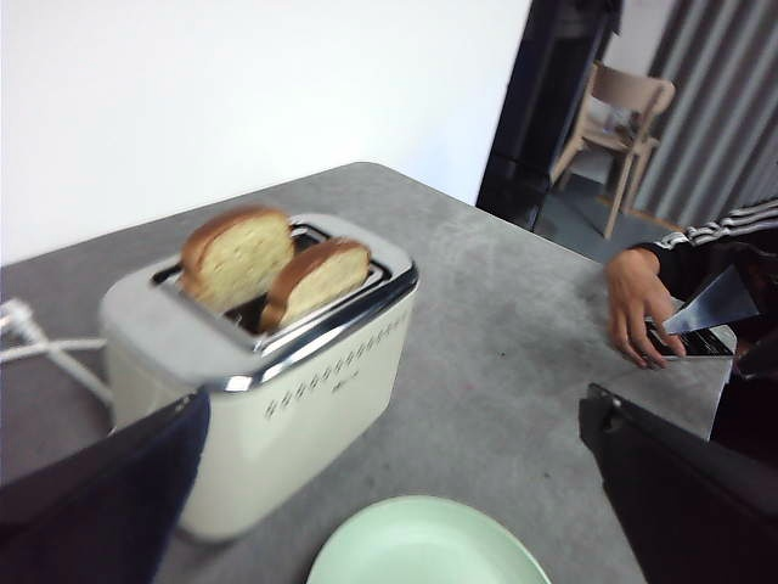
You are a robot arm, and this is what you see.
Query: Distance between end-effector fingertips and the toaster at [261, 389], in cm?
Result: 25.1
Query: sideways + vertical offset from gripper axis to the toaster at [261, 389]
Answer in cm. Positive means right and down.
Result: (-8.9, 11.6)
